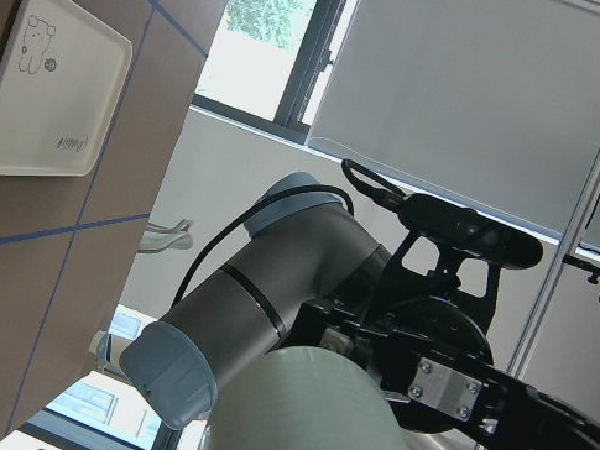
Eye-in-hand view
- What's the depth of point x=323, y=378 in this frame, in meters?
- 0.164 m
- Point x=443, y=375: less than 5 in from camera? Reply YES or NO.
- NO
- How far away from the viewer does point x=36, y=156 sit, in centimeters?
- 74.1 cm
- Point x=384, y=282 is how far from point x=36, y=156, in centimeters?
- 55.6 cm
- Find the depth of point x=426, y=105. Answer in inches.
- 98.0 in
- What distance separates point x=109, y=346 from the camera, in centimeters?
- 130.0 cm
